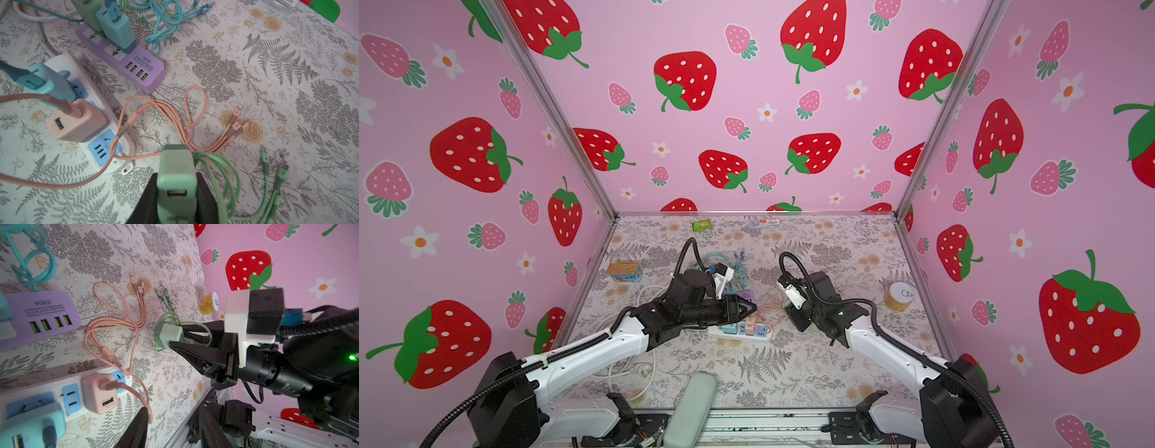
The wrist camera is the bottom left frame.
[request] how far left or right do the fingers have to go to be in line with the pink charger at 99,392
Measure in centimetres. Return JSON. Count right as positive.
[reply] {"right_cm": -8.6}
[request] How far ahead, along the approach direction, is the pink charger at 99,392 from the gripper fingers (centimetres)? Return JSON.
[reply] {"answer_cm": 4.6}
